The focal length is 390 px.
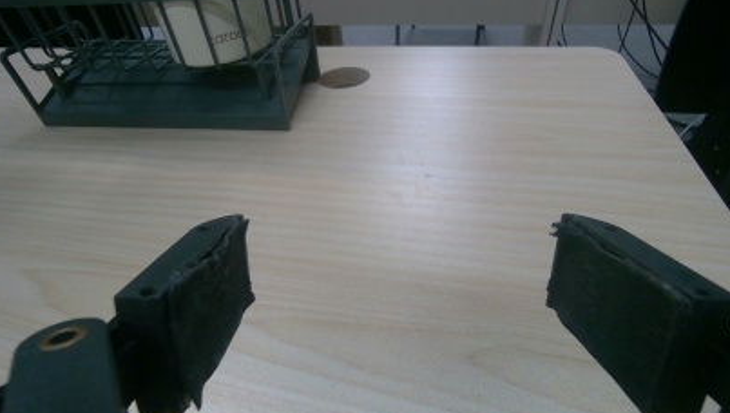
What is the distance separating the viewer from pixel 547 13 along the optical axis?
4.529 ft

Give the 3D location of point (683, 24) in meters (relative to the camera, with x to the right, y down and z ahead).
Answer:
(0.850, -0.485, 1.050)

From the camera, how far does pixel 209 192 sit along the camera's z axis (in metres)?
0.254

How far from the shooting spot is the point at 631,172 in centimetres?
24.4

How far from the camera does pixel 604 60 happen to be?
37.7 cm

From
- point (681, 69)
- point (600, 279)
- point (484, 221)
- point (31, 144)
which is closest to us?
point (600, 279)

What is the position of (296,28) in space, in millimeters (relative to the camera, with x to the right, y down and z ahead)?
(-52, -136, 299)

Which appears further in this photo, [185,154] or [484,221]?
[185,154]

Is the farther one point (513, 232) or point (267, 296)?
point (513, 232)

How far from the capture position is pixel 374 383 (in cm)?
15.3

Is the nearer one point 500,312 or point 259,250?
point 500,312

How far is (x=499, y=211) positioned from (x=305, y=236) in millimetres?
111

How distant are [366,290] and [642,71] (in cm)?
182.8

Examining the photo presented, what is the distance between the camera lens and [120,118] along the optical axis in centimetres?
32.3

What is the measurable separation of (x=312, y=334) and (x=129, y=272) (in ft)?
0.356

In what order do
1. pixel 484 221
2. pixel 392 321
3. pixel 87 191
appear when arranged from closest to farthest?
pixel 392 321, pixel 484 221, pixel 87 191

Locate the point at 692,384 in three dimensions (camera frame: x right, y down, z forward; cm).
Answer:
(5.6, 3.0, 6.7)

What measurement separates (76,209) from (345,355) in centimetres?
20.6

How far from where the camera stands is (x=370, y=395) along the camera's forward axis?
149 millimetres

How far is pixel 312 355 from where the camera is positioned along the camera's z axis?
0.163 m

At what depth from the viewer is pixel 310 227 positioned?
223 mm

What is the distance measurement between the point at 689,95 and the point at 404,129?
4.210 ft

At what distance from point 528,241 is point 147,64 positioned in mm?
339
